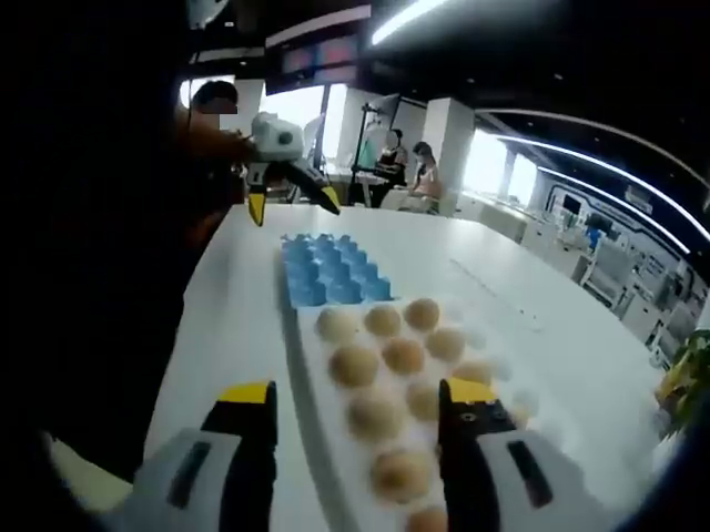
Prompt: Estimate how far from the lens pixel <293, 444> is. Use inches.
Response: 5.5 in

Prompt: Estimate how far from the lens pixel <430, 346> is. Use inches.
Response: 8.8 in

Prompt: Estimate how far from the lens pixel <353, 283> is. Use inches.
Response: 12.4 in

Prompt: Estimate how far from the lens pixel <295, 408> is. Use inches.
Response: 6.7 in

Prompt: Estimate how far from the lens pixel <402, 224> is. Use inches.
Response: 29.9 in

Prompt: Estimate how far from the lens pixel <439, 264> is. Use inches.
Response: 19.8 in

